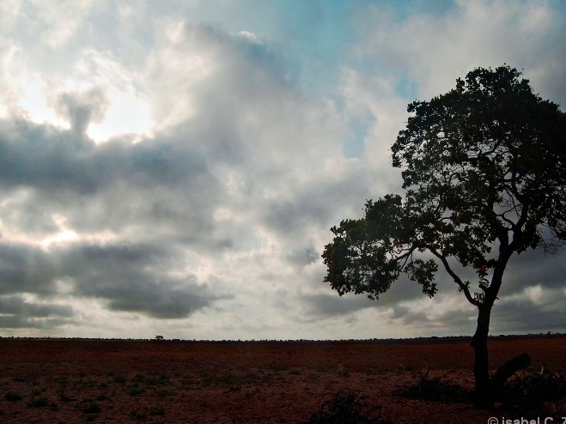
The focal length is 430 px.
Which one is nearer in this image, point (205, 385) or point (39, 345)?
point (205, 385)

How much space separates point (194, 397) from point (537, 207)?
18.4 m

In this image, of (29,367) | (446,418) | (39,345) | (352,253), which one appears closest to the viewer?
(446,418)

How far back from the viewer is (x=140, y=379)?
30.4m

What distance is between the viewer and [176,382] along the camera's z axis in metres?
29.5

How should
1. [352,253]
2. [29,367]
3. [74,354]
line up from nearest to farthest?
[352,253], [29,367], [74,354]

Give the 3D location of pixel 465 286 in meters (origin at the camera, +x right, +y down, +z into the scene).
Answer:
(7.16, 2.92, 16.57)

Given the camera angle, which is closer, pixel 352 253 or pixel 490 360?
pixel 352 253

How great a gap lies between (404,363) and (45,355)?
41.8m

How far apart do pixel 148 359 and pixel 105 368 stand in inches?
462

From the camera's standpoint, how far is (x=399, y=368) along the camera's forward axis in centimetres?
3704

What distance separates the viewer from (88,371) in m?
36.8

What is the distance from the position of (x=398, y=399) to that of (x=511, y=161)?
11.6 m

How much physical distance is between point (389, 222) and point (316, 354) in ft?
157

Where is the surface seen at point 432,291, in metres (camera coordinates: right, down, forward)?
(6.15, 3.26, 17.38)

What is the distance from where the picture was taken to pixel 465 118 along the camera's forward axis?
1705 centimetres

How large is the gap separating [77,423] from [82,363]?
31608mm

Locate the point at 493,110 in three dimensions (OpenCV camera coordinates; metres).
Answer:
(7.93, -3.83, 15.80)

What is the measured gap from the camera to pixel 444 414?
15714mm

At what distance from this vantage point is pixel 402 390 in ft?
71.4

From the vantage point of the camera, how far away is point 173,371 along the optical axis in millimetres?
37997

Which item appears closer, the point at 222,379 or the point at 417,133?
the point at 417,133

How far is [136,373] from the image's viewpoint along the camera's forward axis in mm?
35049
